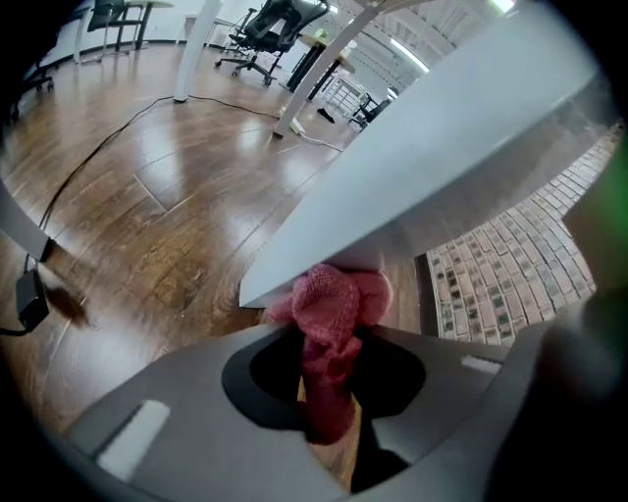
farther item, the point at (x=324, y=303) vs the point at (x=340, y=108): The point at (x=340, y=108)
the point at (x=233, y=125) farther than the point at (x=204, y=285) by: 23.7 centimeters
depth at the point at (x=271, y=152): 51.8 centimeters
